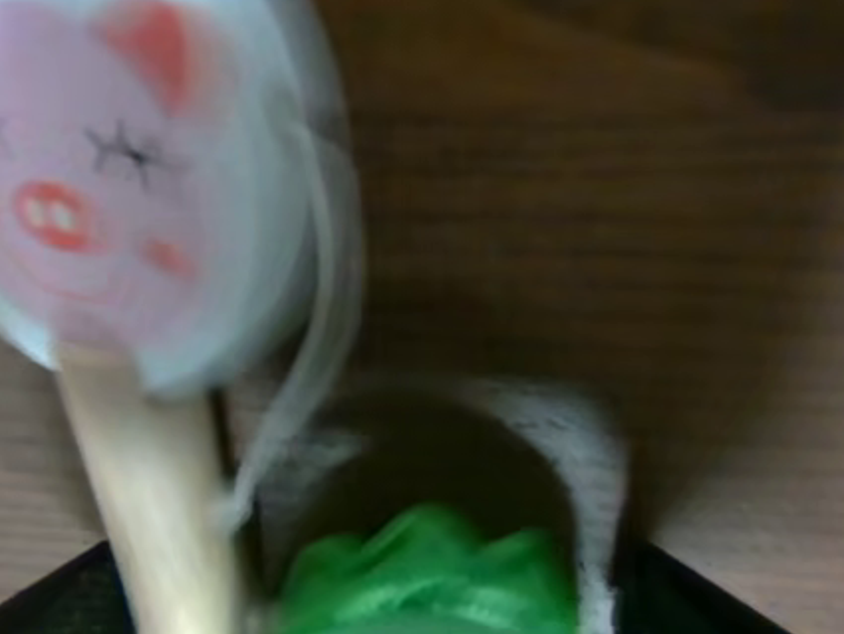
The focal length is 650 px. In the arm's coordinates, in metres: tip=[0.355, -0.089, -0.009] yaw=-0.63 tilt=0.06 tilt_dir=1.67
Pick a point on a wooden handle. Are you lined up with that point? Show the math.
Wooden handle: at (147, 440)
Going straight down, the gripper lands at: (360, 569)
Error right in the picture ≈ -0.028 m
Error up in the picture ≈ 0.024 m
Picture right, in the arm's axes = (cos(yaw), sin(yaw)) = (cos(-0.63), sin(-0.63)) = (0.808, -0.589)
Picture up, in the arm's axes = (-sin(yaw), cos(yaw)) = (0.589, 0.808)
Move = error right × picture right + error up × picture up = -0.028 × (0.808, -0.589) + 0.024 × (0.589, 0.808) = (-0.008, 0.036) m
Target = tip + move = (0.355, -0.089) + (-0.008, 0.036) = (0.347, -0.053) m
Length of the move = √((-0.008)² + 0.036²) = 0.037 m
Lined up (within 0.02 m)? 0.037 ≥ 0.02, so no
